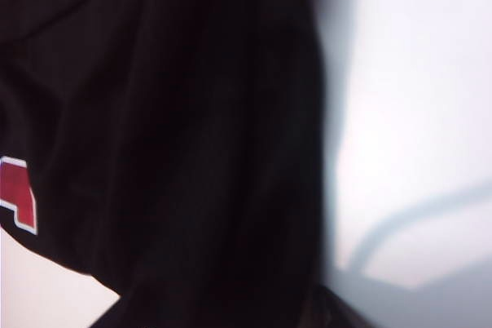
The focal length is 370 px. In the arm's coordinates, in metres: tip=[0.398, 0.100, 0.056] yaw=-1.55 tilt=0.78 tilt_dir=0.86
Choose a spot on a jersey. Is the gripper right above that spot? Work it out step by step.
Jersey: pixel (161, 81)
Going straight down, the gripper lands at: (270, 279)
Offset right in the image ≈ -0.033 m
Offset up in the image ≈ 0.059 m
Image right, in the arm's axes = (cos(yaw), sin(yaw)) = (cos(-1.55), sin(-1.55)) = (0.021, -1.000)
Image up, in the arm's axes = (-sin(yaw), cos(yaw)) = (1.000, 0.021)
Move = offset right × image right + offset up × image up = -0.033 × (0.021, -1.000) + 0.059 × (1.000, 0.021) = (0.058, 0.034) m
New position = tip + move = (0.398, 0.100) + (0.058, 0.034) = (0.456, 0.134) m
Distance to move = √(0.058² + 0.034²) = 0.067 m
Lined up (within 0.02 m)? 0.067 ≥ 0.02, so no
